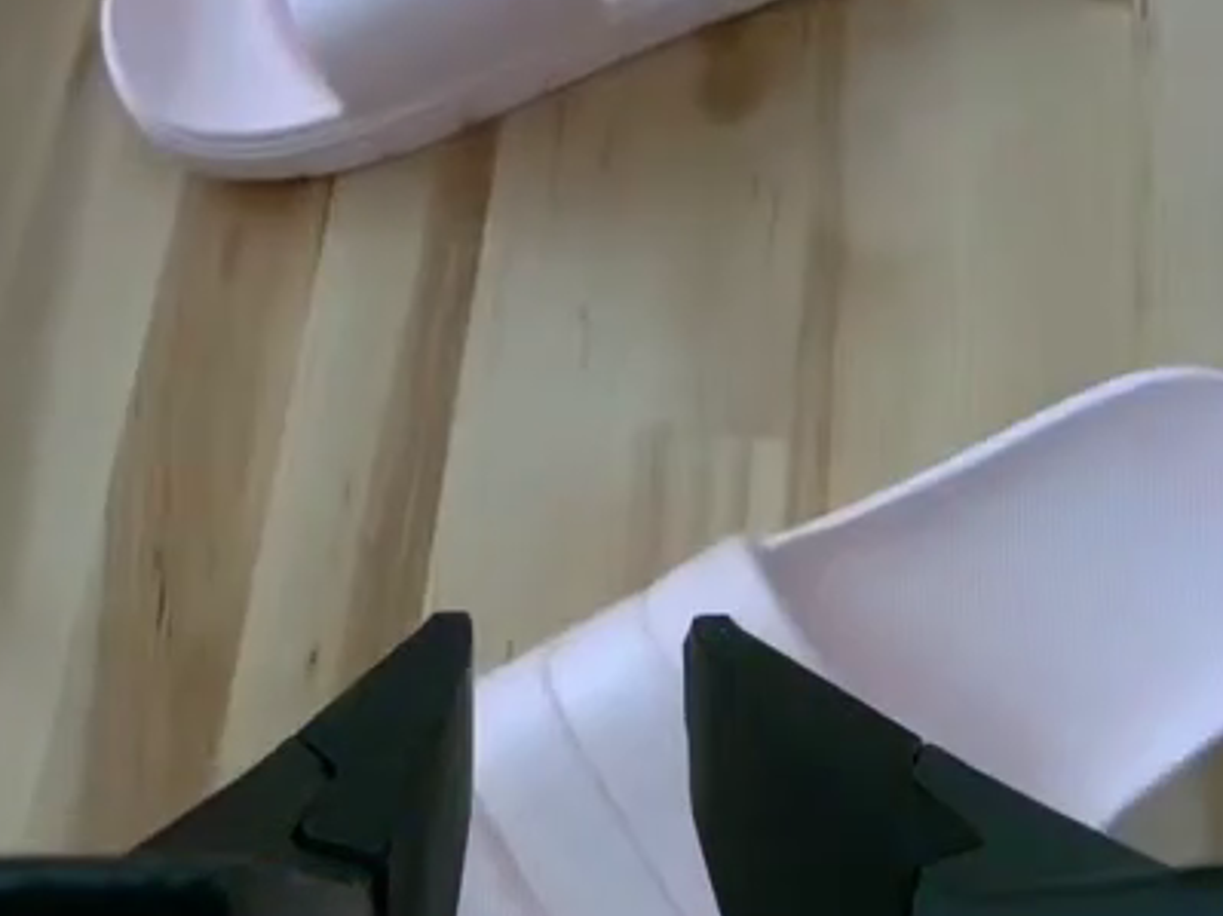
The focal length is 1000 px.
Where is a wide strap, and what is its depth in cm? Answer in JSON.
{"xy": [424, 7], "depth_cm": 24.7}
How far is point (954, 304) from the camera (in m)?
0.273
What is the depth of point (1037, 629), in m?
0.235
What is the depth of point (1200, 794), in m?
0.242
